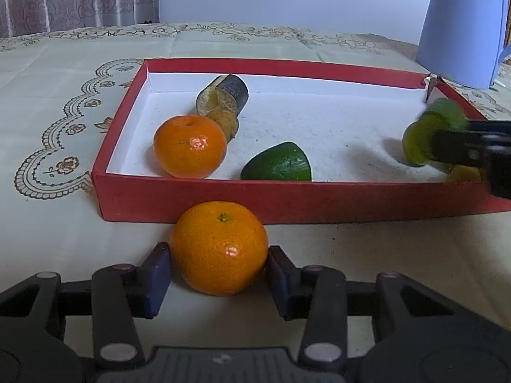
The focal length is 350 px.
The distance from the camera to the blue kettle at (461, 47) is 42.9 cm.
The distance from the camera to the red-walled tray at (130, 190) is 17.3 cm.
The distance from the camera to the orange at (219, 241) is 13.6 cm.
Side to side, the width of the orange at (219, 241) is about 3.9 cm.
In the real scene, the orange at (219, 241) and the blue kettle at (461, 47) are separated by 52.3 cm, point to point.
